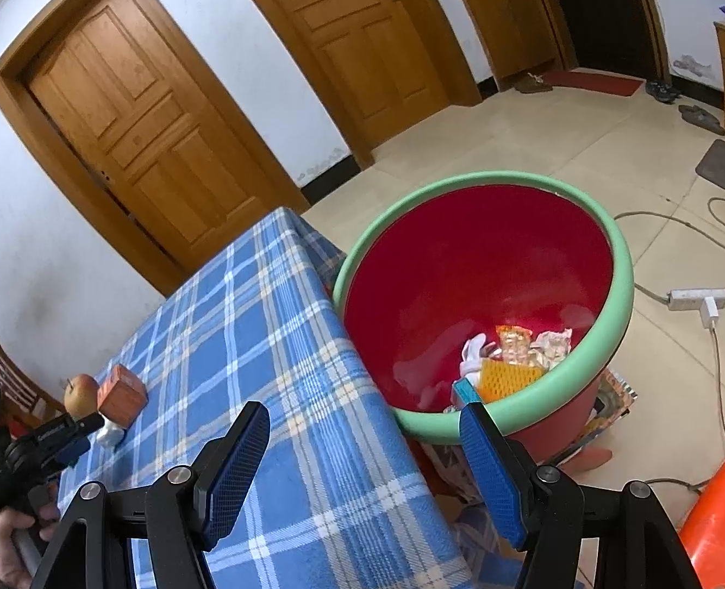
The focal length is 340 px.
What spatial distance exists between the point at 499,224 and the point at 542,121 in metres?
1.539

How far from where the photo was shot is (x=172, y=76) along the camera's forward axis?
1.291m

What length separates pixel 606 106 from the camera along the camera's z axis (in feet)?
4.037

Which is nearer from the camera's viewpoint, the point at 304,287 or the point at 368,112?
the point at 304,287

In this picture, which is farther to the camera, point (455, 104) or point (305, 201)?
point (455, 104)

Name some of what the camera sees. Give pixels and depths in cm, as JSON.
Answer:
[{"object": "wrappers", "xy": [511, 354], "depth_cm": 40.0}, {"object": "red bin", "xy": [483, 251], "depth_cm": 34.4}]

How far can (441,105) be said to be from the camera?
199.0 centimetres

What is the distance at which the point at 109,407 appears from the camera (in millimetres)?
264

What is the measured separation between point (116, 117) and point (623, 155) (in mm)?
2446

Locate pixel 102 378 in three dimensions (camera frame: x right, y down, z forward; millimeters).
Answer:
(-439, 132, 427)

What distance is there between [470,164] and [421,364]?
1.237 m

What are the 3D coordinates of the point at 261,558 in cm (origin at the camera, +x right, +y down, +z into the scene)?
(-5.6, 14.2, 13.4)

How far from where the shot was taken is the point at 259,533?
146 millimetres

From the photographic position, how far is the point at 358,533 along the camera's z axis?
0.127 metres

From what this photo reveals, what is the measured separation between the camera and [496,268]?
1.168 feet

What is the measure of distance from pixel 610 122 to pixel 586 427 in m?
1.585

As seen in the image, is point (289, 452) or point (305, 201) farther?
point (305, 201)

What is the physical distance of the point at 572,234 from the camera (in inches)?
9.60
